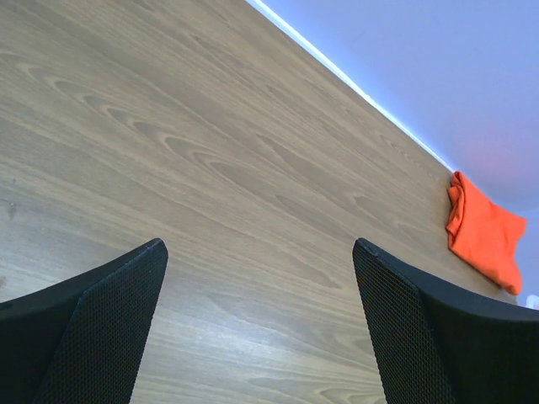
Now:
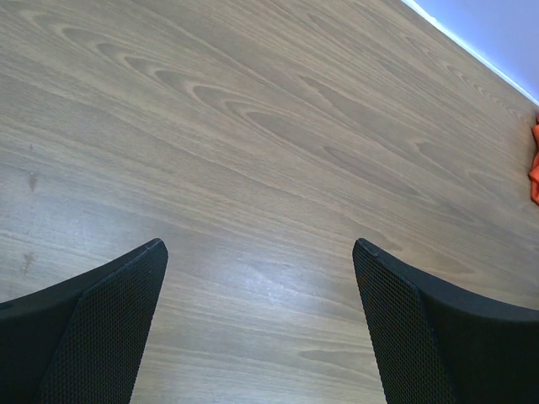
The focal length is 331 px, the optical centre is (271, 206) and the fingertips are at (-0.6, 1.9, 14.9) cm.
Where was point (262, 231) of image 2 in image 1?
[219, 267]
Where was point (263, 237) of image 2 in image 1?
[220, 272]
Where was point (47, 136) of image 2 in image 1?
[30, 172]
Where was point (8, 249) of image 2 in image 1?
out of view
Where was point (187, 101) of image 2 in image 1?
[159, 149]
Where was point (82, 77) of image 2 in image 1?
[68, 122]
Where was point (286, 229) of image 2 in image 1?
[241, 266]
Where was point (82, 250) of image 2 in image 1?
[52, 276]
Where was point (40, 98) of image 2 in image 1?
[28, 138]
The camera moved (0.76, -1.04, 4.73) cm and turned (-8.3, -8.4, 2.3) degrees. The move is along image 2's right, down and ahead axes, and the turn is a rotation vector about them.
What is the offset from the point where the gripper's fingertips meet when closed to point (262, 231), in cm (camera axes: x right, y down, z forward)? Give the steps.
Match in image 1: (219, 267)
Lens distortion: small, but the parallax is too slight for a reliable depth
Depth by eye ≈ 31.2 cm
Right of the camera = (x - centre x) × depth / focal length = (262 - 271) × 31.2 / 331 = -0.8 cm
Down from the camera = (y - centre y) × depth / focal length = (231 - 206) × 31.2 / 331 = 2.4 cm
Offset = (right, down, depth) - fingertips = (-0.8, 2.4, 31.2) - (-0.6, 1.9, 14.9) = (-0.2, 0.5, 16.3) cm
If I closed now, would that point be between the fingertips? no
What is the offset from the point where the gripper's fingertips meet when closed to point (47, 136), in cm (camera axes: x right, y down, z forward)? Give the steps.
Match in image 1: (30, 172)
Lens distortion: small
With the camera's turn undone = (30, 172) rotated by (8.3, 8.4, -2.3) degrees = (91, 136)
Disparity in x = 91 - 47 = 44 px
Pixels from centre = 91 - 271 = -180 px
Depth = (focal length × move right - pixels from centre × move ahead) / disparity = (331 × 0.76 - (-180) × 4.73) / 44 = (251.56 - (-851.4)) / 44 = 1102.96 / 44 = 25.1 cm
Right of the camera ≈ -17.3 cm
Down from the camera ≈ -5.3 cm
Offset = (right, down, depth) - fingertips = (-17.3, -5.3, 25.1) - (-0.6, 1.9, 14.9) = (-16.7, -7.2, 10.2) cm
If I closed now, would that point be between the fingertips? no
